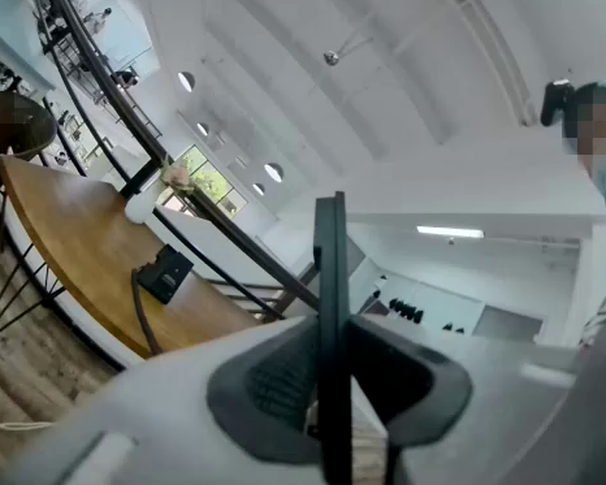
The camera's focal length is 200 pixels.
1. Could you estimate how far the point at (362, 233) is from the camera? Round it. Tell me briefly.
Depth: 458cm.
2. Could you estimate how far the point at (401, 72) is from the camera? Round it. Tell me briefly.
Depth: 198cm.
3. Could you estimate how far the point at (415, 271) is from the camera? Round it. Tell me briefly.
Depth: 376cm.
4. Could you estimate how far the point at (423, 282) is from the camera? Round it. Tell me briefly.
Depth: 359cm.
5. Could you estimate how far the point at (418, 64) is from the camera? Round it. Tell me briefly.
Depth: 179cm.
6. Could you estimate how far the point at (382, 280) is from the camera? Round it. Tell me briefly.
Depth: 442cm.
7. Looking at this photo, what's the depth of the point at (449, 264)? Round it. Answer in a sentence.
It's roughly 311cm from the lens.
